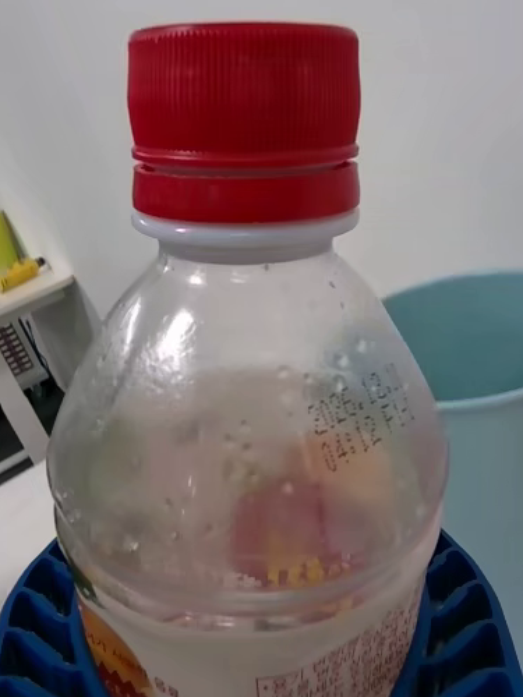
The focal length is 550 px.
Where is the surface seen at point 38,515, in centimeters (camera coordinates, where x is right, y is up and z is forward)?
(-28.4, -21.2, 68.9)

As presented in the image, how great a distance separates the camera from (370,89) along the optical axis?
412 millimetres

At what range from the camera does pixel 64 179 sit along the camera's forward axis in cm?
114.3

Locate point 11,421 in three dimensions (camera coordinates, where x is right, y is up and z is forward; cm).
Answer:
(-73.3, -21.4, 158.6)

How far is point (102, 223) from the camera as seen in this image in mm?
1087

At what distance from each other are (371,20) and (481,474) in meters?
0.32

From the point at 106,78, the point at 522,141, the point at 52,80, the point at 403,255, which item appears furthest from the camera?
the point at 52,80

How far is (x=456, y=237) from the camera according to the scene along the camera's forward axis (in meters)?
0.42

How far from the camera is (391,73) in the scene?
0.39m

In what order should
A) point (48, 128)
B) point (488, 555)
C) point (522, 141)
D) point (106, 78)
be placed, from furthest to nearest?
point (48, 128), point (106, 78), point (522, 141), point (488, 555)

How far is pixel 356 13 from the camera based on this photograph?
38.9cm

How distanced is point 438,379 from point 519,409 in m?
0.16

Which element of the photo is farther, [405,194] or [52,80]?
[52,80]

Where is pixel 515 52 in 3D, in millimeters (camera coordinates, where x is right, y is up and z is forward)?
(147, 172, 317)

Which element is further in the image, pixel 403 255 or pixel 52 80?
pixel 52 80

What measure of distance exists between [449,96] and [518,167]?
6.6 centimetres

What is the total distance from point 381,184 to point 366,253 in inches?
2.85

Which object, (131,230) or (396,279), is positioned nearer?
(396,279)

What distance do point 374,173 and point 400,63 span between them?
0.09 meters

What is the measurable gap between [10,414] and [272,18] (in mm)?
1429

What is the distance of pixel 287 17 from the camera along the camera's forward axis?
44.2 cm

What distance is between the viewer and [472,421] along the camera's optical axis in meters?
0.25

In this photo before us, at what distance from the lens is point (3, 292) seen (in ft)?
5.21
